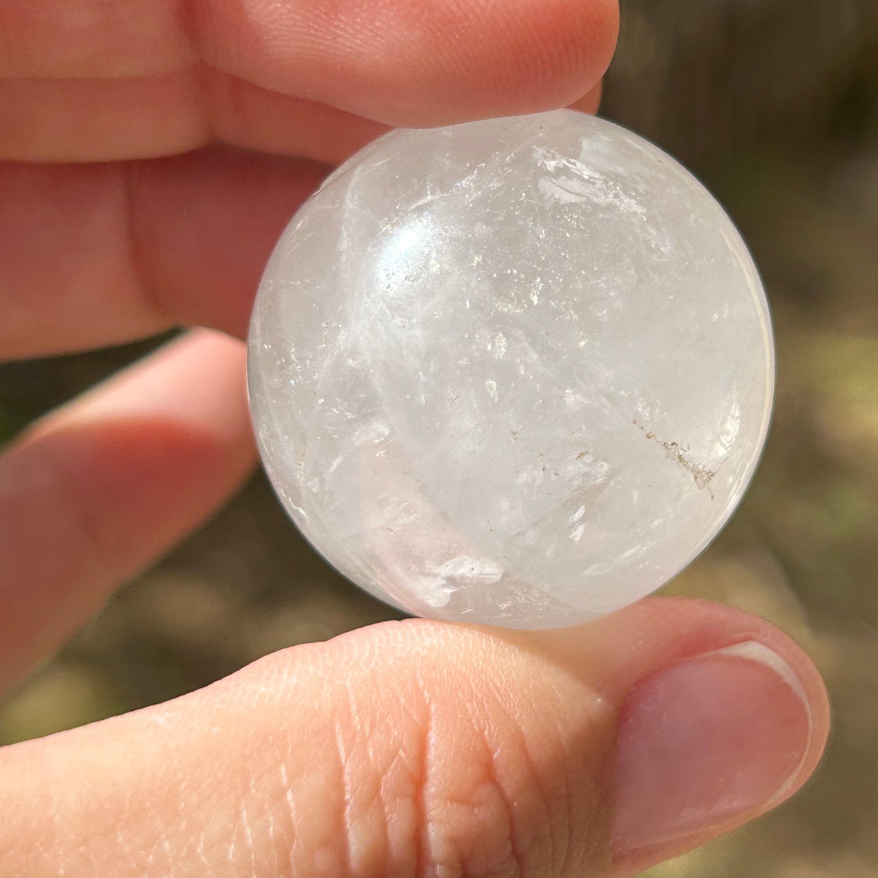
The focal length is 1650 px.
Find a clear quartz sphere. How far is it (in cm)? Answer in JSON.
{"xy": [510, 371], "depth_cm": 10.4}
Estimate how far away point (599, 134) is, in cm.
11.3
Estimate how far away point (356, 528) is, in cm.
10.9
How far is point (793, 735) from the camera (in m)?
0.12
